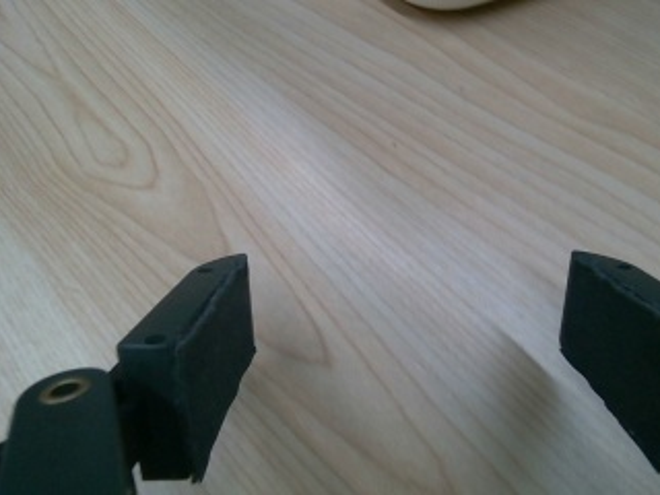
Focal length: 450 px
From where this photo was taken, how far away is the surface at (347, 265) (inches)? Tell me briefly. 5 inches from the camera.
Could you tell me how far apart the surface at (364, 116) and the surface at (260, 353) really are (inches)? Tell me briefly. 3 inches
Which one is deeper in the image, the surface at (176, 108) or the surface at (407, 366)? Tell me briefly. The more distant is the surface at (176, 108).
Can you tell me whether the surface at (547, 473) or the surface at (364, 116) is closer to the camera? Tell me briefly. I'd say the surface at (547, 473).
What's the camera depth reading for the surface at (145, 180) (inches)? Tell me briefly. The camera is 6 inches from the surface at (145, 180).
I want to know how far the surface at (347, 265) is from the surface at (145, 180). Use inches. Tell me briefly. Approximately 3 inches.
